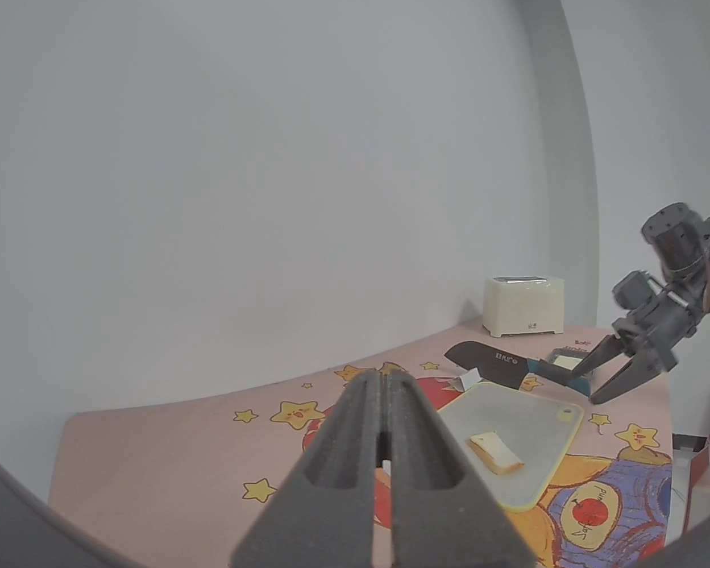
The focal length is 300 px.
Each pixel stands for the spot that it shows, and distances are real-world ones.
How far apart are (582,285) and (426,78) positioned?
55.71 inches

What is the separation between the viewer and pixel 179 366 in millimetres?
452

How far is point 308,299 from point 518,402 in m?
0.423

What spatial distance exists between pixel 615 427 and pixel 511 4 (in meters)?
2.257

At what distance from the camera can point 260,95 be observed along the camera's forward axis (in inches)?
18.27

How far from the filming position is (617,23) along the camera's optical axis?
2.687 ft

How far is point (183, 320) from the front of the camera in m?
0.450

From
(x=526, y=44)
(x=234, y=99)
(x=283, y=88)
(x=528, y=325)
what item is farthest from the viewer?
(x=526, y=44)

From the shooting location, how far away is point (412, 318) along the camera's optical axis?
30.94 inches

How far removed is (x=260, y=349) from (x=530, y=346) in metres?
0.644

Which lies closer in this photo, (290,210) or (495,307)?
(290,210)

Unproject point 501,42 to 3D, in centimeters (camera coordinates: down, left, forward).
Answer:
(-120.2, -75.0, 107.1)

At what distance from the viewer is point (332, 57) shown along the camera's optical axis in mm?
538

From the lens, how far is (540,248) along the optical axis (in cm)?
141.8

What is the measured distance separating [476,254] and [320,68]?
763mm

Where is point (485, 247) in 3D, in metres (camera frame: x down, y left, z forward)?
(-0.123, -0.470, 1.005)

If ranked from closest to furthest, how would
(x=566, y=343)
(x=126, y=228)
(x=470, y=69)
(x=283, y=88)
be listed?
(x=126, y=228)
(x=283, y=88)
(x=566, y=343)
(x=470, y=69)

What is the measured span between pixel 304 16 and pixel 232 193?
1.424 ft

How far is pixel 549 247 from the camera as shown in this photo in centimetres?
152.6

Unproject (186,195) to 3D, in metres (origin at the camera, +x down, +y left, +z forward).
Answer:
(-0.132, 0.273, 0.425)

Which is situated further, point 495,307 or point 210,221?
point 495,307

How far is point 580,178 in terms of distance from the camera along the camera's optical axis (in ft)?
4.355

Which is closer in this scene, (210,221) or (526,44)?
(210,221)
